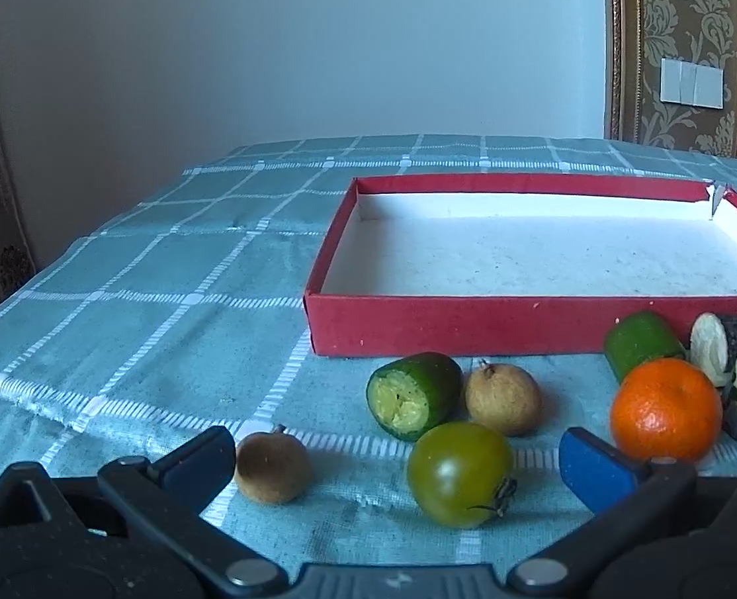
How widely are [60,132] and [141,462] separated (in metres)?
0.993

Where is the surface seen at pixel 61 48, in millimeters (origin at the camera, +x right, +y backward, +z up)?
(-609, -737, 492)

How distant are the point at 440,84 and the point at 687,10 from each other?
0.539m

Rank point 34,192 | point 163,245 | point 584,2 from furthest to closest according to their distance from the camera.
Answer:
point 34,192 > point 584,2 > point 163,245

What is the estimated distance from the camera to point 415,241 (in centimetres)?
34.0

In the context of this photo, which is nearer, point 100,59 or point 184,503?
point 184,503

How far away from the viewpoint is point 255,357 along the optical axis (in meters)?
0.243

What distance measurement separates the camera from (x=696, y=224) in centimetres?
34.3

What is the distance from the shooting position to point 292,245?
358 mm

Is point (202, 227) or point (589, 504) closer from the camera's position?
point (589, 504)

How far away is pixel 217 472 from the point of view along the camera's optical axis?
0.121m

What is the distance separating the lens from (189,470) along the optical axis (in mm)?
107

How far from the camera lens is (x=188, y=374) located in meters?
0.232

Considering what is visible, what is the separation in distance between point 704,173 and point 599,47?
41.0cm

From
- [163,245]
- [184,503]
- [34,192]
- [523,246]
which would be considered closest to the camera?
[184,503]

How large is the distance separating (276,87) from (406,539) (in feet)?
2.770

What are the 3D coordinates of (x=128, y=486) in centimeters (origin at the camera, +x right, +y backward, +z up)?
(-4.7, -8.2, -3.5)

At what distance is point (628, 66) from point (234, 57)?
72.2cm

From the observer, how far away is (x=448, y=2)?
76.3 cm

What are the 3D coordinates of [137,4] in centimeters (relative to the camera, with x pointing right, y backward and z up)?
(-43.7, -72.7, 54.7)

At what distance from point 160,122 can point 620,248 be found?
83.4 centimetres

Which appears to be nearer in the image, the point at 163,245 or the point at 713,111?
the point at 163,245

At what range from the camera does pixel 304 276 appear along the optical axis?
0.314m
